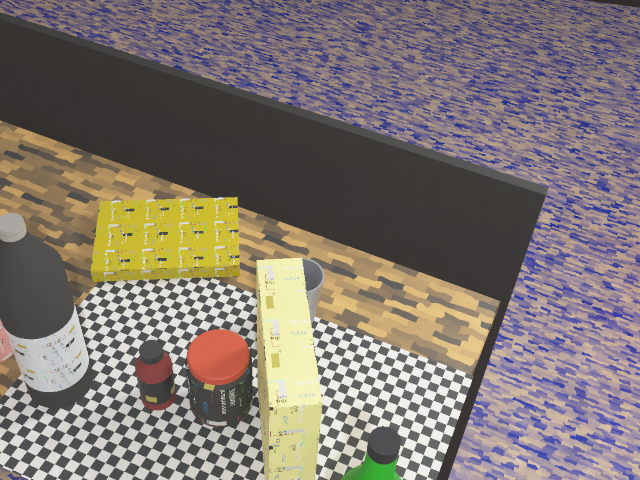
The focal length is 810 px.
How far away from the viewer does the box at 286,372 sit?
~82 centimeters.
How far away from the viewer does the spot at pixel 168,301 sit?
~122 centimeters.
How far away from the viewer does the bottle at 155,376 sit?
~104 centimeters.
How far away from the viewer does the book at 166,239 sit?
~128 centimeters.
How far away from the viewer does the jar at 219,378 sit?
~100 centimeters.
